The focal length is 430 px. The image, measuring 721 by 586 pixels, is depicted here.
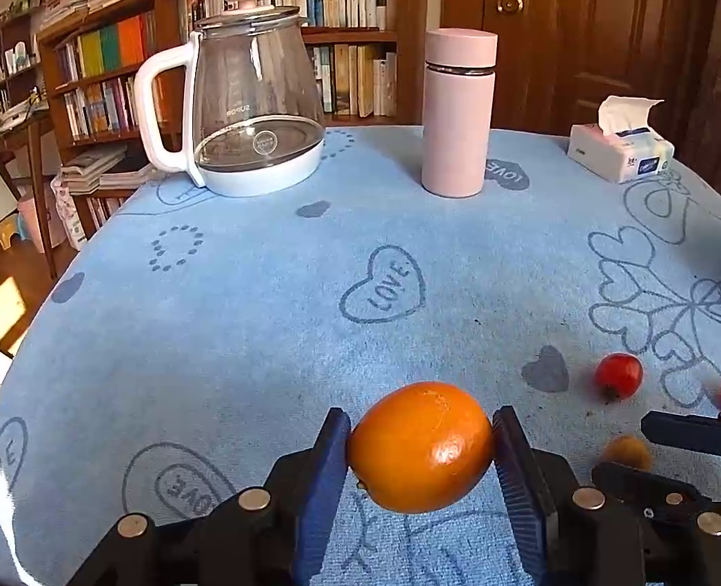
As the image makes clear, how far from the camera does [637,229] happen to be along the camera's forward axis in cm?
34.9

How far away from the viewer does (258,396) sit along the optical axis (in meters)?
0.23

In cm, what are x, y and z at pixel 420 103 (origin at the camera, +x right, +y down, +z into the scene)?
(16.2, -55.9, 115.1)

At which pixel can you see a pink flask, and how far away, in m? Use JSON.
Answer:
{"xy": [458, 114], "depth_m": 0.353}

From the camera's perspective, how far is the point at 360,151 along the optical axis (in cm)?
49.1

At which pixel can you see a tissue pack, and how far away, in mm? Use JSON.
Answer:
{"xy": [622, 152], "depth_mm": 406}

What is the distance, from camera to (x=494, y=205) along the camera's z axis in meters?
0.39

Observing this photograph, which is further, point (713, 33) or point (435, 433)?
point (713, 33)

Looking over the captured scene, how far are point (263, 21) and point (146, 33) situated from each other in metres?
1.31

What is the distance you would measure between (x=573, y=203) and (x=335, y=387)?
31.4 centimetres

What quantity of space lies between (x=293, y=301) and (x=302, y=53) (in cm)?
27.9

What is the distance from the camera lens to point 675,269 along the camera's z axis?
0.30m

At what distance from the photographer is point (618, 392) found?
0.673 feet

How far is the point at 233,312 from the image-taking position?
0.940 ft

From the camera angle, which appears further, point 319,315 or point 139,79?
point 139,79

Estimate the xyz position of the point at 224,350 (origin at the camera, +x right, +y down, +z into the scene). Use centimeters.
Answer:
(-8.8, 3.6, 26.1)

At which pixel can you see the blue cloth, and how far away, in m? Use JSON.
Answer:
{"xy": [288, 303], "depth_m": 0.292}

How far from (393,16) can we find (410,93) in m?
0.23

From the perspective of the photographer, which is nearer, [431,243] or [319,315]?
[319,315]

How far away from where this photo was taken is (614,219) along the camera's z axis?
0.36 metres

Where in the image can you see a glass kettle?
(250, 110)
